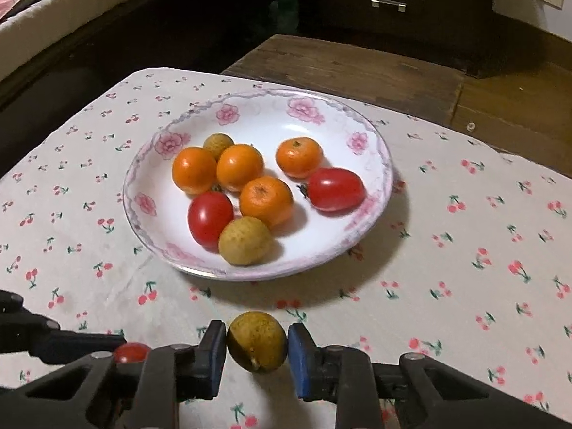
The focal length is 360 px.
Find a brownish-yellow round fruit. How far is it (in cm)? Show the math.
Pixel: (256, 342)
Edge pixels: (257, 311), (257, 372)
Apparent size = 372 - 311 = 61 px
Real size ≈ 2.5 cm
Depth = focal length × real size / apparent size = 360 × 2.5 / 61 = 14.8 cm
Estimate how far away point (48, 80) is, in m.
0.387
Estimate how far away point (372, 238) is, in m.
0.233
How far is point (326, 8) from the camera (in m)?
0.871
